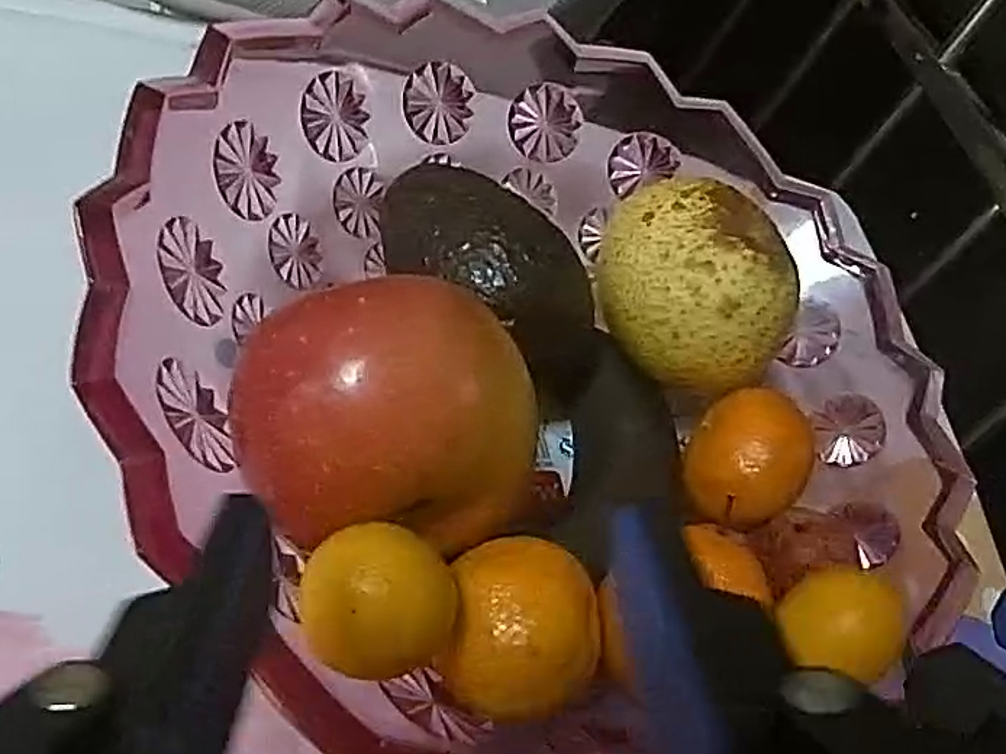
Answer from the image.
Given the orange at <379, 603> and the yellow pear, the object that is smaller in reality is the orange.
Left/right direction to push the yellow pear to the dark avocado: left.
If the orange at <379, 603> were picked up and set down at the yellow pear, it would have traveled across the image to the right.
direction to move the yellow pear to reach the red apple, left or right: left
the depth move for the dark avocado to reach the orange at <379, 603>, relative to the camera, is closer
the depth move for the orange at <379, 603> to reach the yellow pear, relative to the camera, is farther
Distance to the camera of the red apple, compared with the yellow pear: closer.
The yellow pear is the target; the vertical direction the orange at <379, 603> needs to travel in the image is up.
